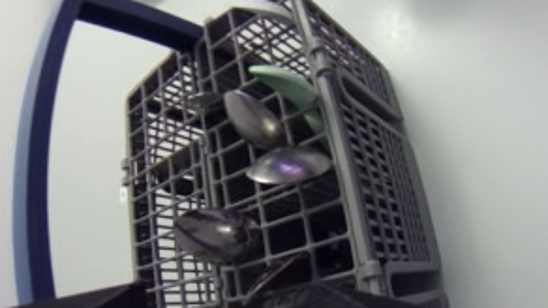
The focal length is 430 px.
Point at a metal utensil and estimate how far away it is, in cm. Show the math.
Location: (295, 164)
Edge pixels: (252, 165), (331, 165)
Apparent size = 331 − 252 = 79 px
True size ≈ 3.1 cm
Depth = focal length × true size ÷ apparent size = 430 × 3.1 ÷ 79 = 16.9 cm
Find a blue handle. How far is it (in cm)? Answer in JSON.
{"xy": [91, 6], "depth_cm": 19.2}
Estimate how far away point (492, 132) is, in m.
0.224
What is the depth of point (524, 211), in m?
0.204
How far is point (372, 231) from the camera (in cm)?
16.8
